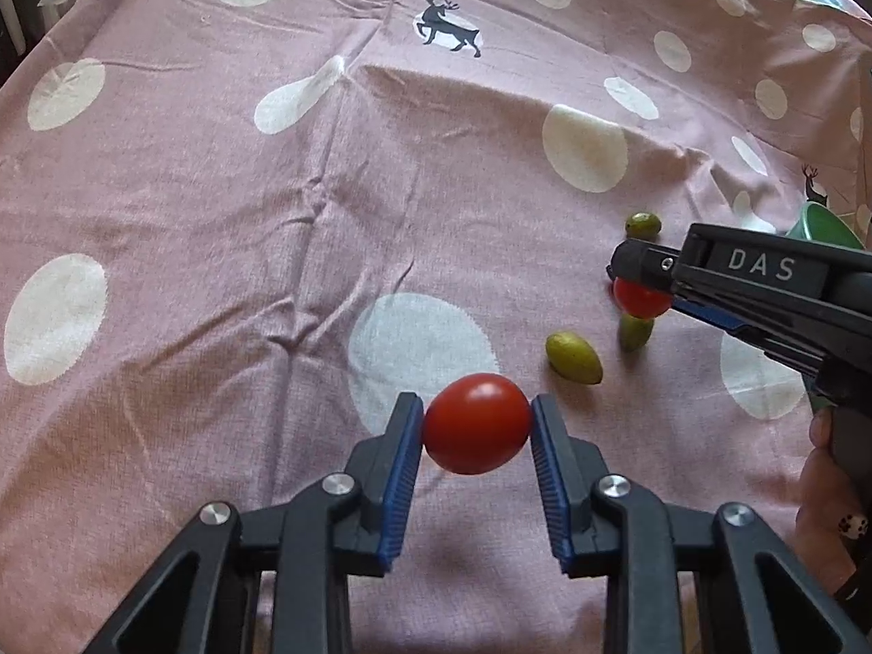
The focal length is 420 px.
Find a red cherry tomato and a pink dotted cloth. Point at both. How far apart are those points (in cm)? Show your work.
Red cherry tomato: pixel (477, 425), depth ≈ 10.7 cm
Pink dotted cloth: pixel (277, 197), depth ≈ 15.6 cm
Offset across the image ≈ 11.4 cm
Depth offset = 15.6 - 10.7 = 4.9 cm
Total distance = √(offset across the image² + depth offset²) = √(11.4² + 4.9²) = 12.4 cm
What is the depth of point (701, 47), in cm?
47.1
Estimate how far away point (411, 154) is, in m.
0.216
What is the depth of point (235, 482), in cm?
9.8
